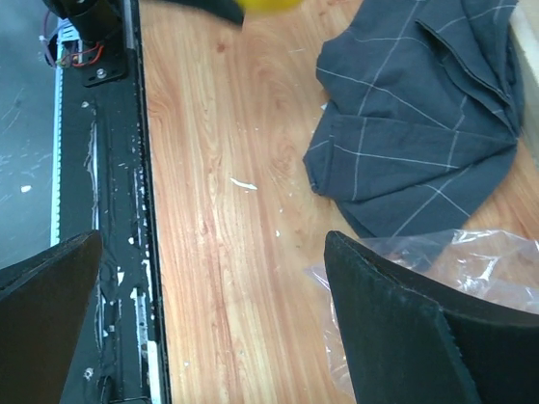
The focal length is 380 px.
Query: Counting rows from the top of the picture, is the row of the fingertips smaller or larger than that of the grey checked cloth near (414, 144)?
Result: Larger.
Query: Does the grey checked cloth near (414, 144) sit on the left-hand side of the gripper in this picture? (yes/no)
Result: No
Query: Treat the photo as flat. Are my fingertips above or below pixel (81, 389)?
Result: Above.
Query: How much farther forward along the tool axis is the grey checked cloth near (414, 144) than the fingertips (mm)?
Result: Approximately 201 mm.
